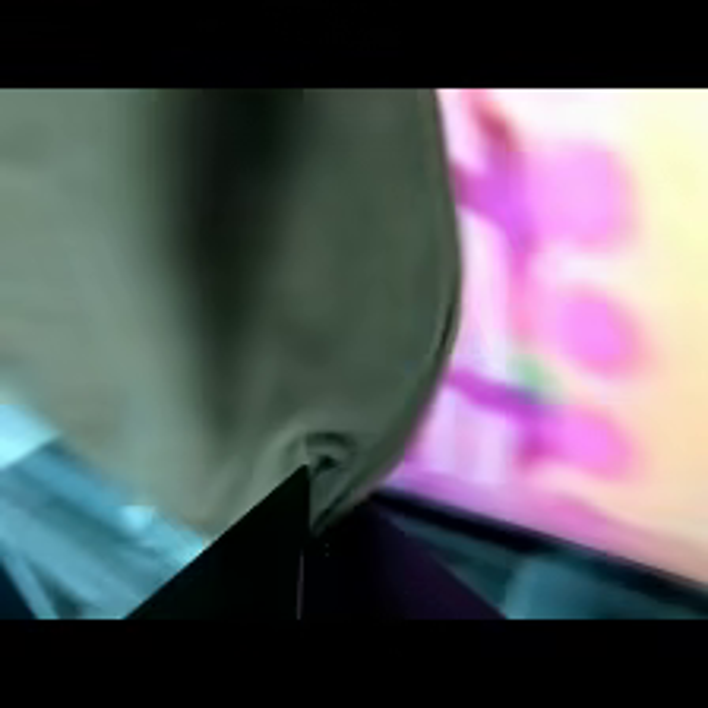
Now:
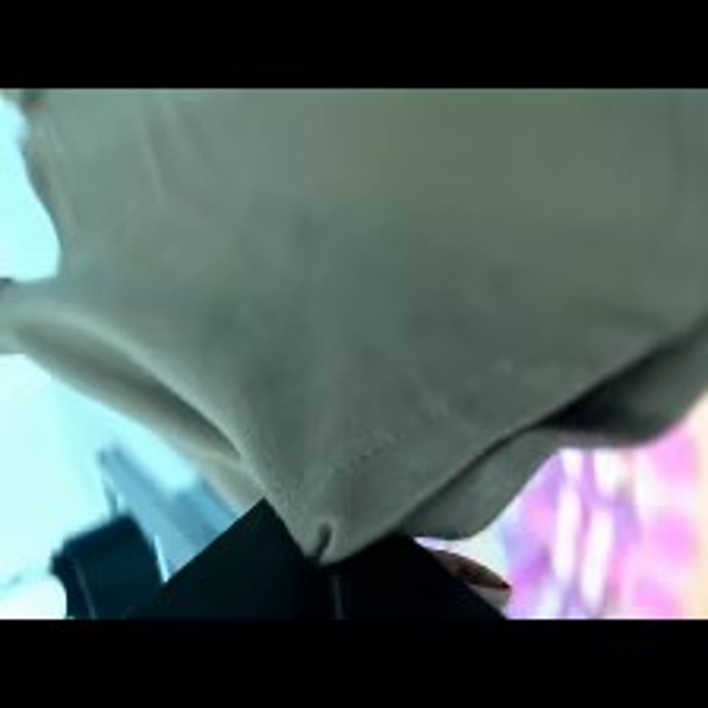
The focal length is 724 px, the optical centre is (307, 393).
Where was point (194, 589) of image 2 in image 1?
on the gripper
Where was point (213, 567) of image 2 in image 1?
on the gripper
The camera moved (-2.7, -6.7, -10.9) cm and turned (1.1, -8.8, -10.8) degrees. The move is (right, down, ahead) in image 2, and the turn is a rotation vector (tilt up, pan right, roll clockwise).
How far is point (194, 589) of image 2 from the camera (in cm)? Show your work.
In image 1: it moves with the camera, so can't triangulate
Estimated depth: about 12.9 cm
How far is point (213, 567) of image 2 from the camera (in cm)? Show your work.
In image 1: it moves with the camera, so can't triangulate
Estimated depth: about 13.7 cm
